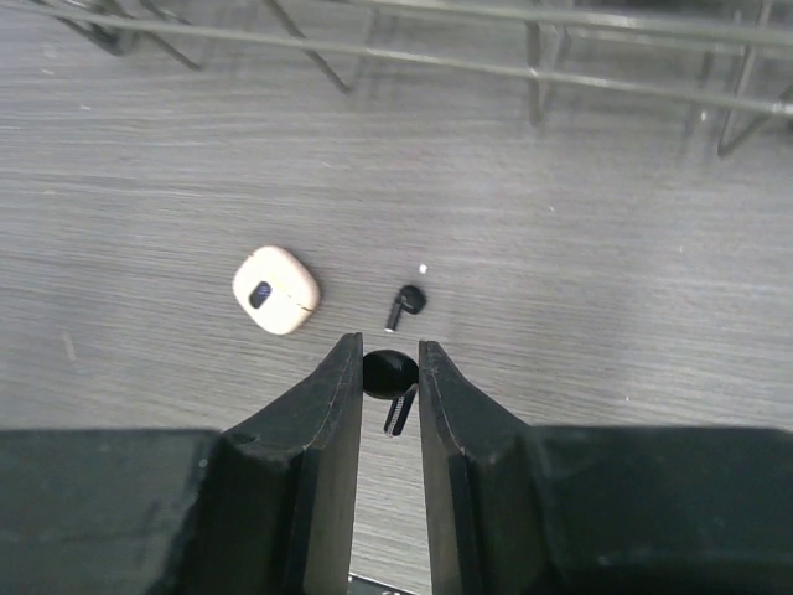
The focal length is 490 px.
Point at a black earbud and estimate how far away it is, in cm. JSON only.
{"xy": [411, 300], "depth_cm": 28.1}
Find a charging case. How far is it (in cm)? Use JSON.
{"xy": [276, 290], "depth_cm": 29.1}
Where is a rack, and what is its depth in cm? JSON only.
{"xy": [747, 31], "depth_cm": 25.1}
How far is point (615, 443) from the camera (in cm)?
3.4
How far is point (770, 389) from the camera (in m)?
0.24
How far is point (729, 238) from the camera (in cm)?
24.7
